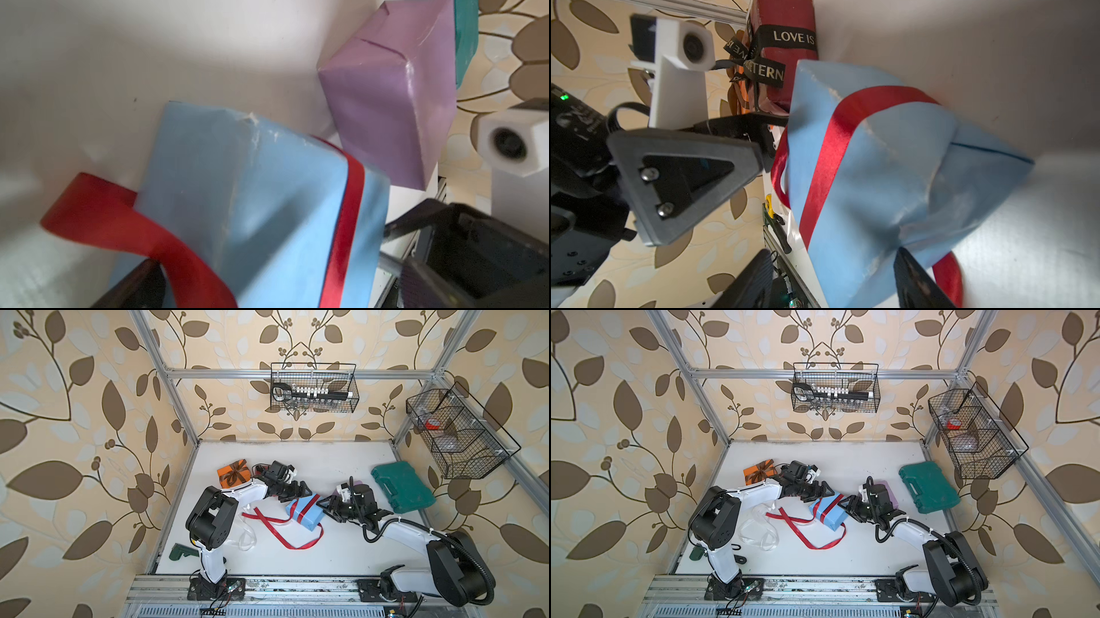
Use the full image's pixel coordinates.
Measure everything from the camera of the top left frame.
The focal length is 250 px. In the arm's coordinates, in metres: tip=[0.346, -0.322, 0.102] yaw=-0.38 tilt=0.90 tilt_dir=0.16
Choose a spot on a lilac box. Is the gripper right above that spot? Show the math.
Lilac box: at (392, 92)
Going straight down, the gripper lands at: (277, 268)
Gap right in the picture ≈ 0.135 m
Gap up in the picture ≈ 0.071 m
Picture right, in the arm's axes = (cos(yaw), sin(yaw)) = (cos(-0.38), sin(-0.38)) = (0.929, -0.371)
Picture up, in the arm's axes = (-sin(yaw), cos(yaw)) = (0.371, 0.929)
Move = gap right × picture right + gap up × picture up = 0.135 × (0.929, -0.371) + 0.071 × (0.371, 0.929) = (0.152, 0.016) m
New position = tip + move = (0.346, -0.322) + (0.152, 0.016) = (0.498, -0.306) m
Distance to move = √(0.152² + 0.016²) = 0.153 m
Lined up (within 0.02 m)? 0.153 ≥ 0.02, so no
